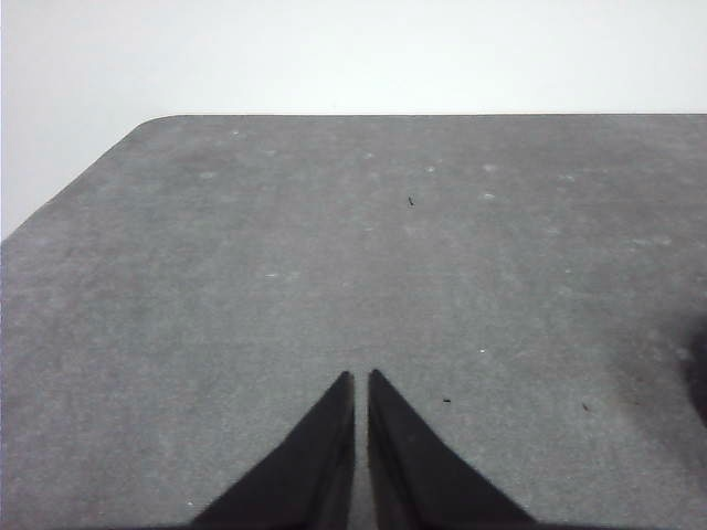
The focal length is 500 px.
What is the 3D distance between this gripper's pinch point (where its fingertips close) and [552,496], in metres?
0.15

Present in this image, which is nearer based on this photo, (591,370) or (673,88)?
(591,370)

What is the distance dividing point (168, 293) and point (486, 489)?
32.1 cm

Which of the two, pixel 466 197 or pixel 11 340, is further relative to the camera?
pixel 466 197

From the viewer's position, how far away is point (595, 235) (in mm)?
424

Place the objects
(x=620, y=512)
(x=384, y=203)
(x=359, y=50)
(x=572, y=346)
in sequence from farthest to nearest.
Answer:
(x=359, y=50), (x=384, y=203), (x=572, y=346), (x=620, y=512)

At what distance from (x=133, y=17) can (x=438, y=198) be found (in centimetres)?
46.4

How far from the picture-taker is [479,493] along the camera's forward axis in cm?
7.3

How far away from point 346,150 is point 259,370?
365mm

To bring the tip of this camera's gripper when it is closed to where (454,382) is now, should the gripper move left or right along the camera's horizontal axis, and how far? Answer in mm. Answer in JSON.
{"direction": "right", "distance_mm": 51}

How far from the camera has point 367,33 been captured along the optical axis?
0.65 meters

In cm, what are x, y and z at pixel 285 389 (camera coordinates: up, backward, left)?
(-6.9, -27.8, 4.2)

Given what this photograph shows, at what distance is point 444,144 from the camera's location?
0.61 m

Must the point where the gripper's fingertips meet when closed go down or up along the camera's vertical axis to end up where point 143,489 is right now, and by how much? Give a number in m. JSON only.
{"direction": "down", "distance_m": 0.072}

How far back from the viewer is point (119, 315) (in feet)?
1.10

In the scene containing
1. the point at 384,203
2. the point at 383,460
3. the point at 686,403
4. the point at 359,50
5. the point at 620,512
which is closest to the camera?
the point at 383,460

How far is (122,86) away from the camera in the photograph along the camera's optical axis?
2.234 ft

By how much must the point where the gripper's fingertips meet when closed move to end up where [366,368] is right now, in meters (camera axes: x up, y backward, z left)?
(-0.030, -0.169, -0.001)

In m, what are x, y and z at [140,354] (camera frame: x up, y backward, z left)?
(-0.054, -0.302, 0.132)

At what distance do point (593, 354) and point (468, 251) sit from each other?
13.2cm

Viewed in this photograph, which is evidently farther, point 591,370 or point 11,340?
point 11,340

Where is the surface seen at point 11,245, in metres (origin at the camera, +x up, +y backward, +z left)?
(0.016, -0.412, 0.287)

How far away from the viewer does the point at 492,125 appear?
67.5 cm

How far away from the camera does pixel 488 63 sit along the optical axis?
67.5 cm

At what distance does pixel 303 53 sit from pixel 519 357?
0.52 meters

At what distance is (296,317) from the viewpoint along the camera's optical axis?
33.2 centimetres

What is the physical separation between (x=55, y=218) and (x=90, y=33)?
326 millimetres
